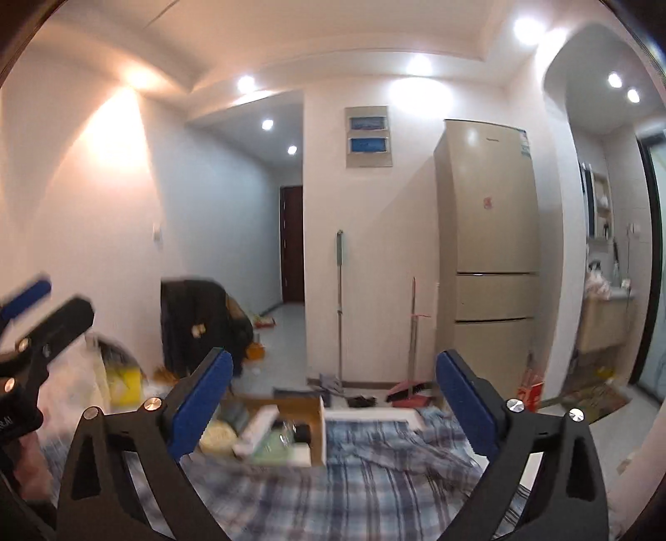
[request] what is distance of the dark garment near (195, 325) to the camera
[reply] 56.7 in
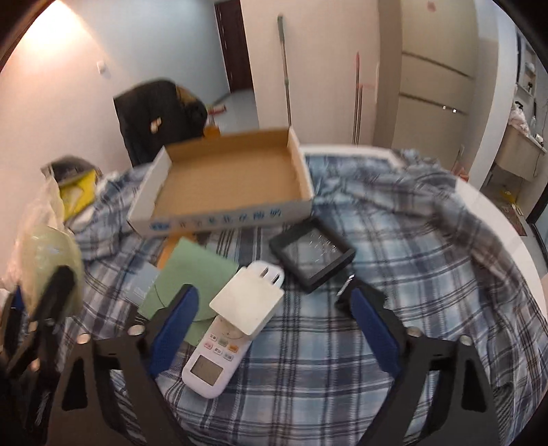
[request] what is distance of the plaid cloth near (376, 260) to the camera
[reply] 8.3 in
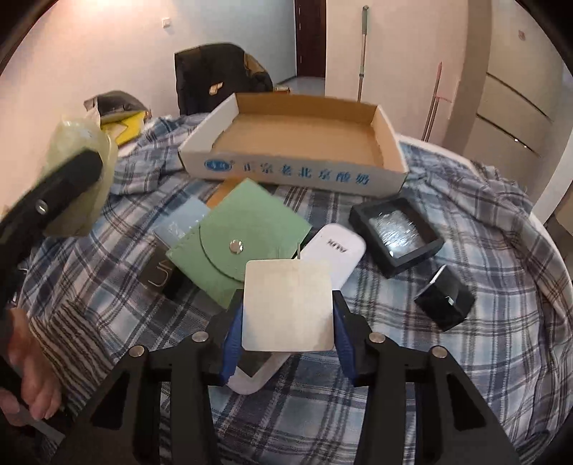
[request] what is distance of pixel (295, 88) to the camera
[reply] 111.1 in
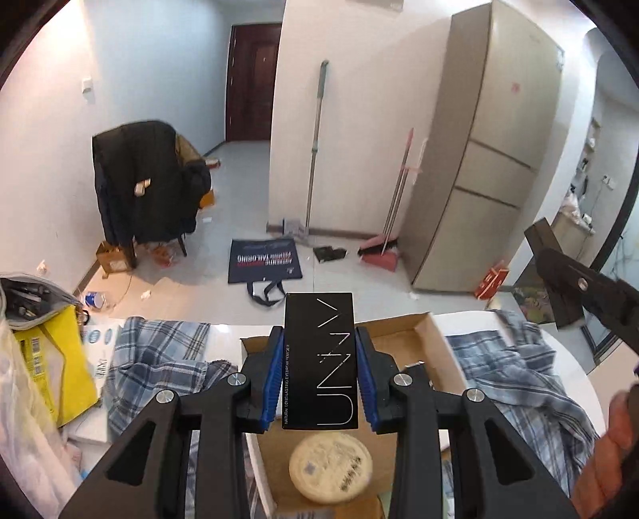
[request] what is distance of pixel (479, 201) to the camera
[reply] 39.5 in
